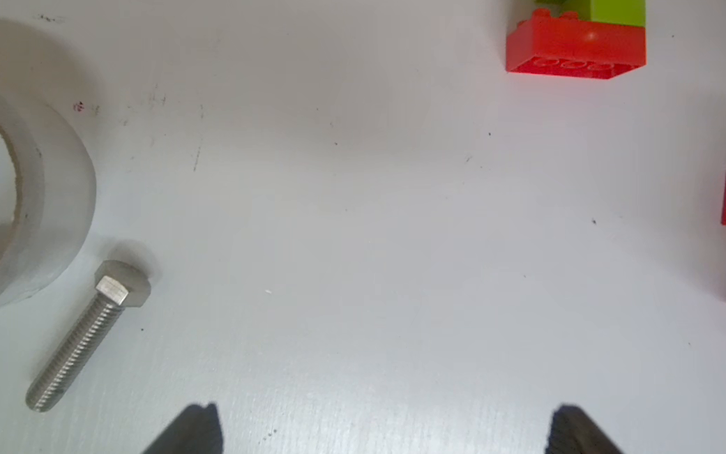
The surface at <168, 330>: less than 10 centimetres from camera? nope
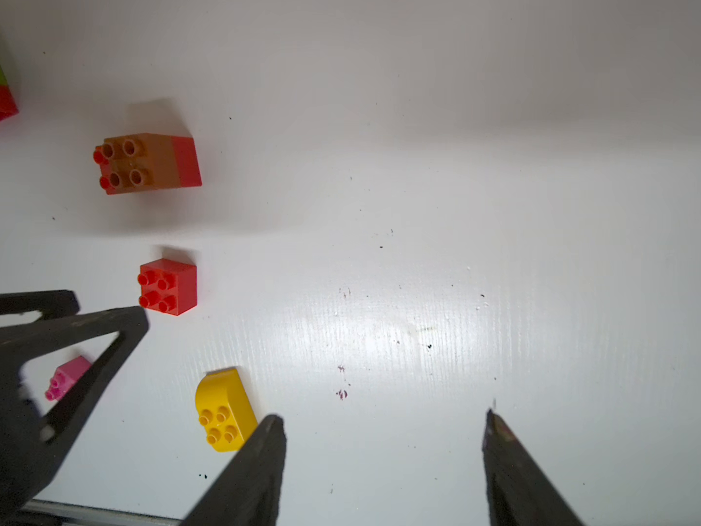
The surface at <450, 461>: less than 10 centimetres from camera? nope
